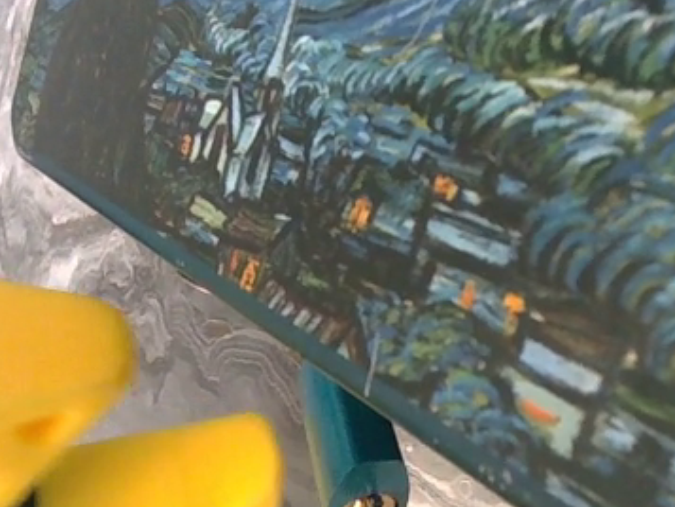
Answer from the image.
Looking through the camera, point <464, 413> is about 53 millimeters away.
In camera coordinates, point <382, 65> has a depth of 65 millimeters.
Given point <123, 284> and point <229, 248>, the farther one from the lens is point <123, 284>.
